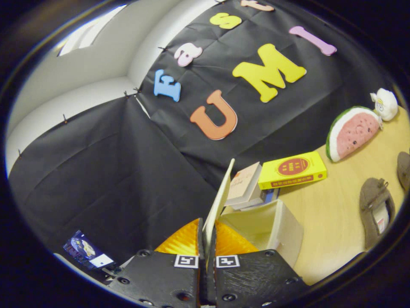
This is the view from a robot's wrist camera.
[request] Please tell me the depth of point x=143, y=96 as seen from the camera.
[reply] 109.2 cm
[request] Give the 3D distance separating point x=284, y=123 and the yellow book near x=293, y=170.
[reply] 36.6 cm
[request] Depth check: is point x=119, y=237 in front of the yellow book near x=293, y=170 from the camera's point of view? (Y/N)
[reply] N
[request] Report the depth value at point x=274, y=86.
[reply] 59.9 cm
